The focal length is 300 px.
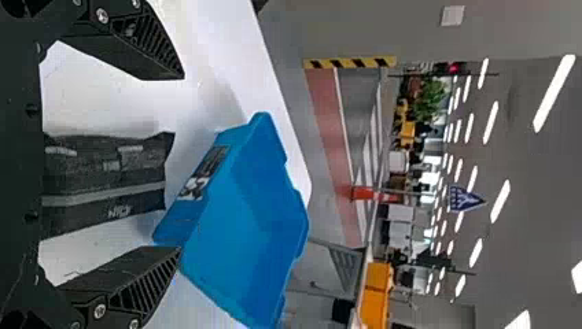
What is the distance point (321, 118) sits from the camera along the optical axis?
131.10 inches

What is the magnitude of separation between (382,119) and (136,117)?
765.2cm

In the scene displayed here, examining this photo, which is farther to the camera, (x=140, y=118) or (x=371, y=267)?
(x=371, y=267)

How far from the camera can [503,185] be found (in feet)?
18.038

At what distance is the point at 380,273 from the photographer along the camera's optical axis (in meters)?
2.126

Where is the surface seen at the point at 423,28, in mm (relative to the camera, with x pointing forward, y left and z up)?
(2118, -949, 975)

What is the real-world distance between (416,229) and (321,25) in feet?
26.272

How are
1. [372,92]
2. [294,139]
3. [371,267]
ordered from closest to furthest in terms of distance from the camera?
[294,139] → [371,267] → [372,92]

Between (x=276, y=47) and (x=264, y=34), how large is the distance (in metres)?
0.182

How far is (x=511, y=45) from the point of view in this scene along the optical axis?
6.662 feet

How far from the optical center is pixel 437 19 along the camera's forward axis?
2049 mm

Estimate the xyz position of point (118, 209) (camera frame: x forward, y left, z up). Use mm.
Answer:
(270, 158, -42)

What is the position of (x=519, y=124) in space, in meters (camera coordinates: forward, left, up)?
(5.188, -4.025, 0.697)

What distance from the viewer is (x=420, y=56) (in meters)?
2.289

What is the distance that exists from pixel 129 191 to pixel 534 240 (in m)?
5.691

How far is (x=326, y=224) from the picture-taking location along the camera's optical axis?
3911 millimetres

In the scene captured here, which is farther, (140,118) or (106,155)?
(140,118)

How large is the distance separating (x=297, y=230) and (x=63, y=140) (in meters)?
0.466

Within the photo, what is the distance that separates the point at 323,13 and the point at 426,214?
7.939m

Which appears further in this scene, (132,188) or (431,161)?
(431,161)

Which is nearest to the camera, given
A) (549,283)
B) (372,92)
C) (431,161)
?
(549,283)

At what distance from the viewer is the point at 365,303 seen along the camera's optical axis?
2.086 meters

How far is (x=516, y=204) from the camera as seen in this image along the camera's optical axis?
16.260ft
